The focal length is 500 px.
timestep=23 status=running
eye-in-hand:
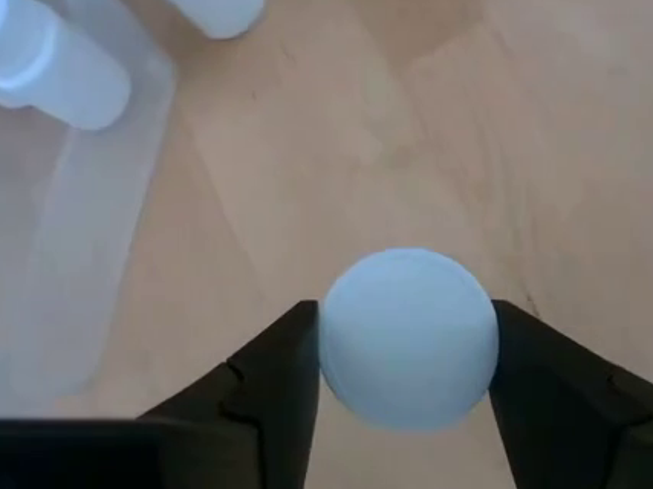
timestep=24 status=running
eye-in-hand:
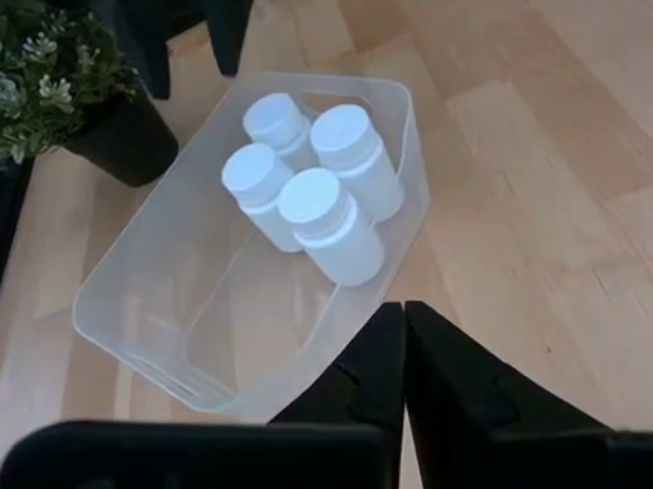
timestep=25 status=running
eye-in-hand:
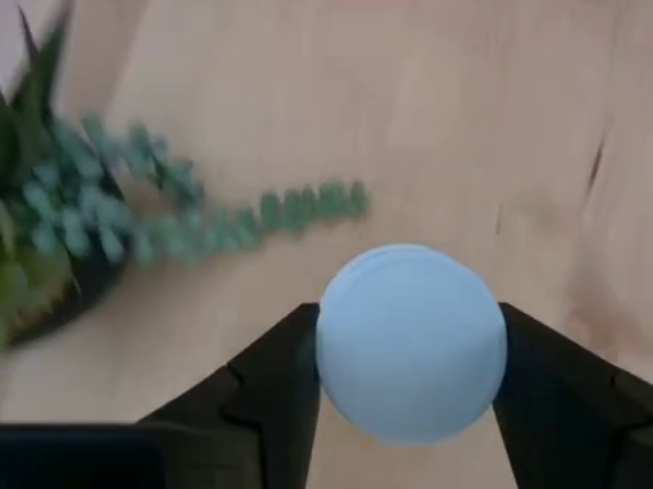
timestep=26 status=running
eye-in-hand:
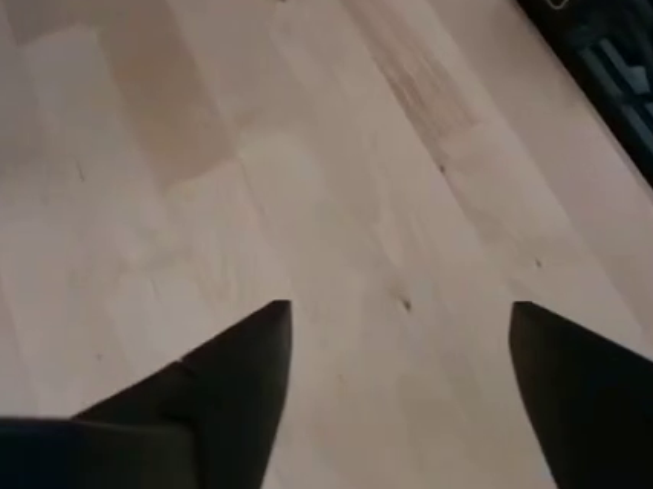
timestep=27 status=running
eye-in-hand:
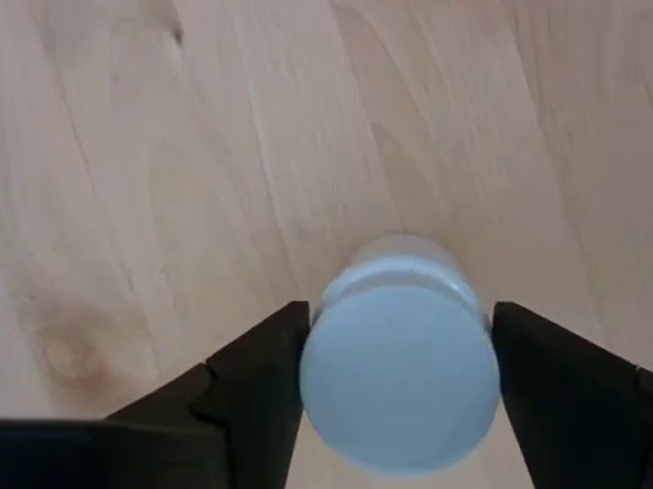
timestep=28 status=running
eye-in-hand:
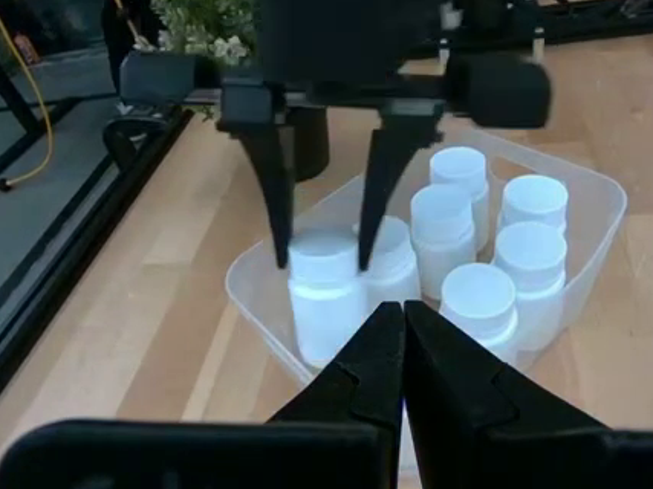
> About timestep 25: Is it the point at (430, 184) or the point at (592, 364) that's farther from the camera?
The point at (430, 184).
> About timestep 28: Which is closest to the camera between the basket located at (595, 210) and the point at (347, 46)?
The point at (347, 46).
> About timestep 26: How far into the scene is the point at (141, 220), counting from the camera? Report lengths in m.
0.267 m.
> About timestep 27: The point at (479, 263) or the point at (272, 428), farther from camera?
The point at (479, 263).
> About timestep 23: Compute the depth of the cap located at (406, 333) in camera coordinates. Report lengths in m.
0.093 m.
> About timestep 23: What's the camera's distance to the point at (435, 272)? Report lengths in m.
0.095 m.
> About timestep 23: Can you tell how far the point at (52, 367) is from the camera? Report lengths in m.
0.243 m.
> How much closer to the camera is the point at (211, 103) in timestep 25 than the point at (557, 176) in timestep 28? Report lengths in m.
0.050 m.
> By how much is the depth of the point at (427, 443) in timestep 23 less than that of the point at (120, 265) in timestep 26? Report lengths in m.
0.072 m.
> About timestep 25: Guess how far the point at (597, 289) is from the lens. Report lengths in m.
0.214 m.
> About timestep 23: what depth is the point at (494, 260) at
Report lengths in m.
0.191 m.
